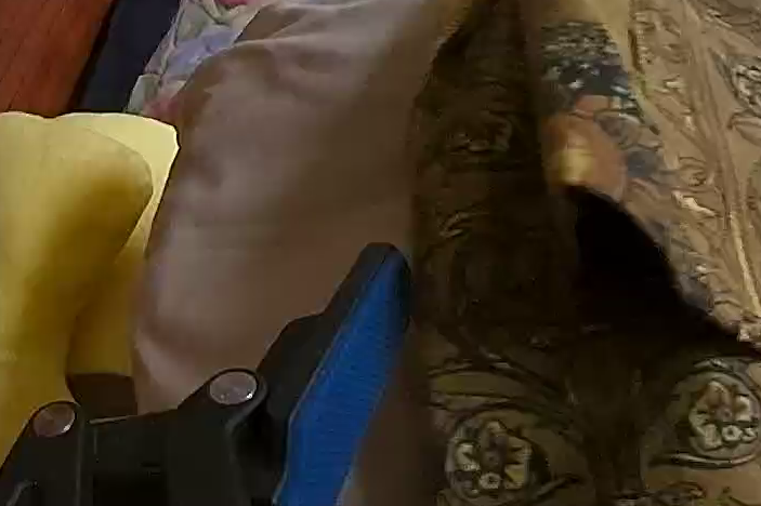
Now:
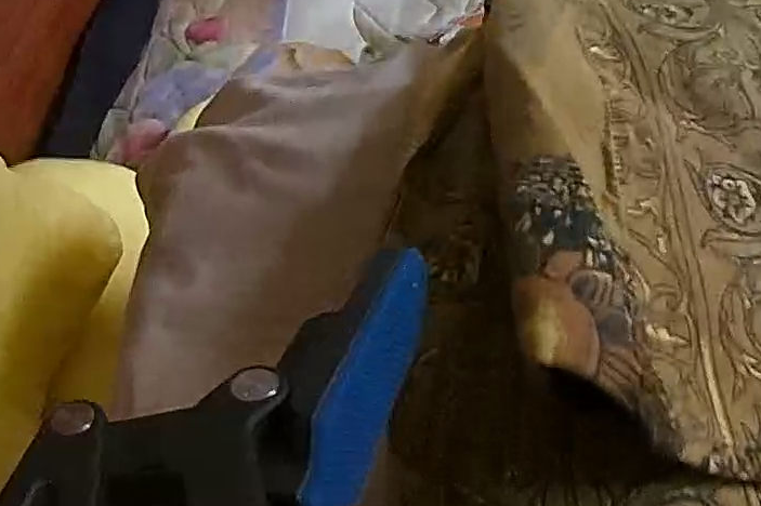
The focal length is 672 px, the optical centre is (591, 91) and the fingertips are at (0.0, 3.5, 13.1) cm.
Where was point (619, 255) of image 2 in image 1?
[646, 122]
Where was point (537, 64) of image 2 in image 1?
out of view
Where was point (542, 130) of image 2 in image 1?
[570, 1]
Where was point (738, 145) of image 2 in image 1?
out of view
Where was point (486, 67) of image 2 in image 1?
out of view
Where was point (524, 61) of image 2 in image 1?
out of view
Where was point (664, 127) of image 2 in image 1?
[689, 20]
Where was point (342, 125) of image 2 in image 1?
[374, 29]
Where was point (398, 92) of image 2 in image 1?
out of view
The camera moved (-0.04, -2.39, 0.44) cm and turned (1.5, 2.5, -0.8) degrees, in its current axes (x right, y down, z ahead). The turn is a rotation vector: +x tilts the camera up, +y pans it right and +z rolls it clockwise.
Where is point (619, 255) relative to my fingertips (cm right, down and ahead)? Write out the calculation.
Match in image 1: (646, 122)
Lens distortion: small
Without the rotation = (646, 122) rotated by (-1.5, -2.5, 0.8) degrees = (616, 140)
Disparity in y = 140 − 255 = -115 px
Pixels from centre = 140 − 91 = 49 px
Depth = (focal length × move down − pixels from centre × move ahead) ÷ disparity = (672 × (-2.39) − 49 × 0.44) ÷ (-115) = (-1606.08 − 21.56) ÷ (-115) = -1627.64 ÷ (-115) = 14.2 cm
Right of the camera = (x − centre x) × depth ÷ focal length = (619 − 591) × 14.2 ÷ 672 = 0.6 cm
Down from the camera = (y − centre y) × depth ÷ focal length = (255 − 91) × 14.2 ÷ 672 = 3.5 cm
Offset = (right, down, depth) − fingertips = (0.6, 3.5, 14.2) − (0.0, 3.5, 13.1) = (0.6, 0.0, 1.1) cm
Between the fingers? maybe
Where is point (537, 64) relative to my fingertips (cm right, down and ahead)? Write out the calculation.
Match in image 1: out of view, so can't triangulate
Depth by eye ≈ 16.5 cm
Right of the camera = (x − centre x) × depth ÷ focal length = (537 − 591) × 16.5 ÷ 672 = -1.3 cm
Down from the camera = (y − centre y) × depth ÷ focal length = (64 − 91) × 16.5 ÷ 672 = -0.7 cm
Offset = (right, down, depth) − fingertips = (-1.3, -0.7, 16.5) − (0.0, 3.5, 13.1) = (-1.3, -4.2, 3.4) cm
Between the fingers? no
